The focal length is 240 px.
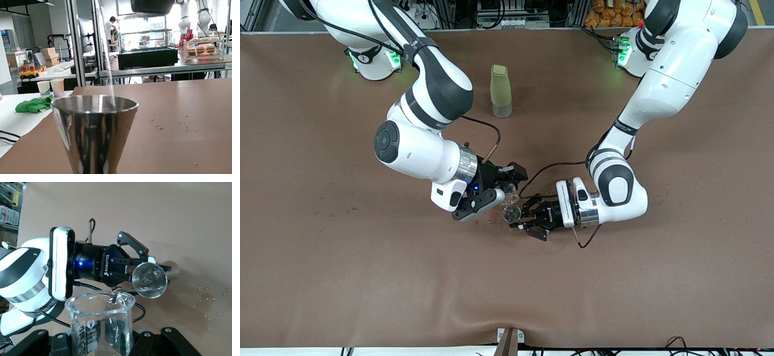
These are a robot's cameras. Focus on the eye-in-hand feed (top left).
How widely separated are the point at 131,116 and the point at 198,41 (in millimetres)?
2135

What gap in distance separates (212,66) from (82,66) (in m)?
1.078

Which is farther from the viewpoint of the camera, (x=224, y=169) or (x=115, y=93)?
(x=115, y=93)

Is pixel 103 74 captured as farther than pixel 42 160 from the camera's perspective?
Yes

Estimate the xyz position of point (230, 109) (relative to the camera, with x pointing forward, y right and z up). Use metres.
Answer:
(0.800, 0.385, -0.077)

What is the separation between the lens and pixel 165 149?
563 mm

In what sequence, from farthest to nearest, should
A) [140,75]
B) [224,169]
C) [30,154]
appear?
1. [140,75]
2. [30,154]
3. [224,169]

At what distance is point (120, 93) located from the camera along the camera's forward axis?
115.6cm

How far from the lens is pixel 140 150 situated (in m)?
0.569

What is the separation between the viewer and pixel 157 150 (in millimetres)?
562

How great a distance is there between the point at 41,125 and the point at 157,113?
0.408 metres

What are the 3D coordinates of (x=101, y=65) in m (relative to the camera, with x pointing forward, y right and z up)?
(2.094, -0.126, 0.182)

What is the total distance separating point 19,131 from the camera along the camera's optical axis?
31.27 inches

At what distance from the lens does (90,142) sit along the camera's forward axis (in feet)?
0.377

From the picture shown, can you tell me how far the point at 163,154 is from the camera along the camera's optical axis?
0.539m

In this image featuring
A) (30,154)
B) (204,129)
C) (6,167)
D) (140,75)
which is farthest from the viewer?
(140,75)

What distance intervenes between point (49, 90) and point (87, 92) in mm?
213

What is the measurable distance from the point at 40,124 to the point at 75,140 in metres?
0.758

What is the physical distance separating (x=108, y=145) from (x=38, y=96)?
127.2 centimetres

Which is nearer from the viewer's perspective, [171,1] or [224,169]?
[171,1]

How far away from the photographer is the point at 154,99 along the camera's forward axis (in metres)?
1.003

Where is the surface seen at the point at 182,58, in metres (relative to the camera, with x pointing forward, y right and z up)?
(2.316, 0.638, 0.264)

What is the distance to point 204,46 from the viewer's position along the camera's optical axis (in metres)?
2.112
